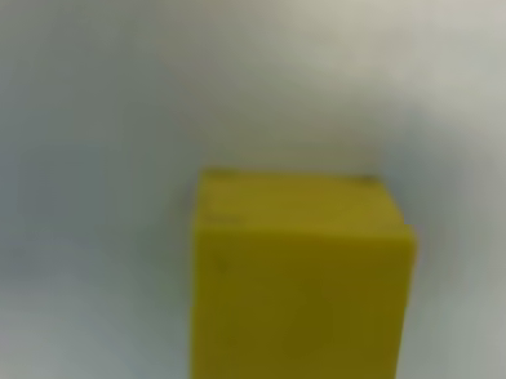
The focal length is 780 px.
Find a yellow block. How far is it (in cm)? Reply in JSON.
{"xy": [297, 291], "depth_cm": 13.6}
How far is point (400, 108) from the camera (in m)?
0.155
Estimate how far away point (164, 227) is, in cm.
16.8
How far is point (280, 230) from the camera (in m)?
0.131
